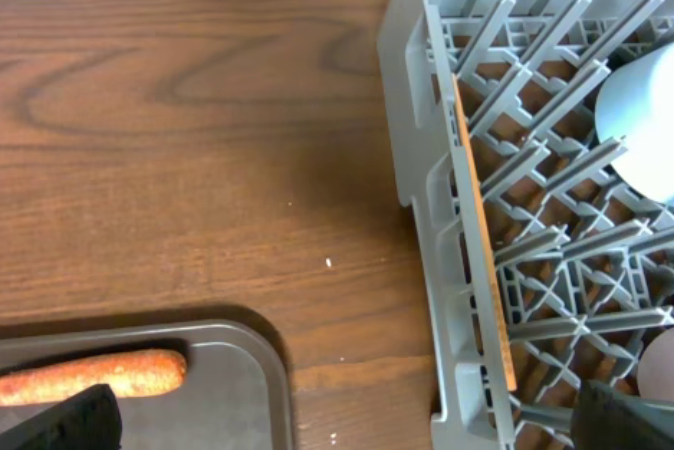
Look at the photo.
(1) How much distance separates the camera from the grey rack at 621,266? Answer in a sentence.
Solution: The depth is 34.5 cm.
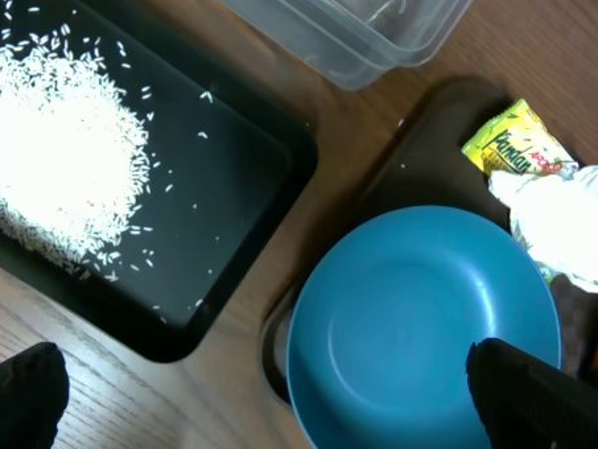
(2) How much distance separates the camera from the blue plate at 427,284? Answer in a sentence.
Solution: The depth is 34.0 cm.
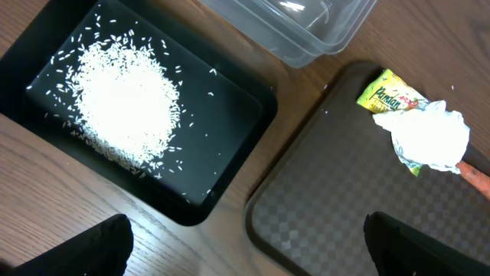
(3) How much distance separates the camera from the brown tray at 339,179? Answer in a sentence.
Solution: The depth is 34.0 cm.
